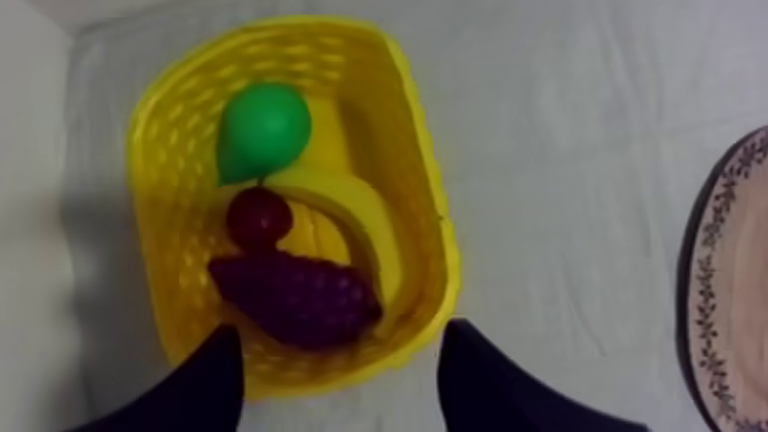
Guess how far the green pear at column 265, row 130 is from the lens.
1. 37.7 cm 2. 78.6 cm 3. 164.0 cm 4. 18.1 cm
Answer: 1.
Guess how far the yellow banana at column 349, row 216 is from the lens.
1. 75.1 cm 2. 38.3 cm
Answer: 2.
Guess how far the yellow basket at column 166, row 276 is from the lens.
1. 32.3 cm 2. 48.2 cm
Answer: 1.
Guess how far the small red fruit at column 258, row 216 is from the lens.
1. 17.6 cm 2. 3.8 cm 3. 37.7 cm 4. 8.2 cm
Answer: 3.
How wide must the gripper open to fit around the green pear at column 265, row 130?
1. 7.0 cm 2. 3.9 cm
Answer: 1.
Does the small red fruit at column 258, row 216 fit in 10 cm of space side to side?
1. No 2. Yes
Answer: 2.
